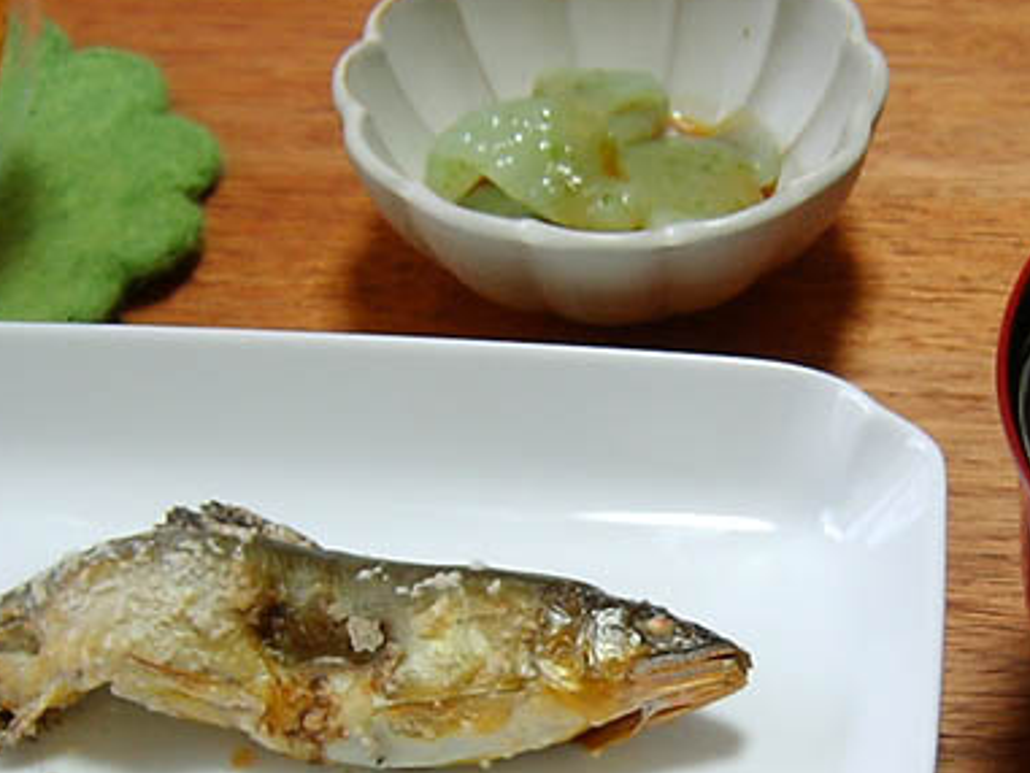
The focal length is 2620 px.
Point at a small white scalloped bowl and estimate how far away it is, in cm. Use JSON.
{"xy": [615, 22], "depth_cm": 49.7}
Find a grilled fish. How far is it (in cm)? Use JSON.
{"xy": [260, 650], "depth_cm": 38.0}
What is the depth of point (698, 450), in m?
0.420
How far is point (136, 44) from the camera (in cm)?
53.0
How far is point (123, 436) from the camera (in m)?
0.431
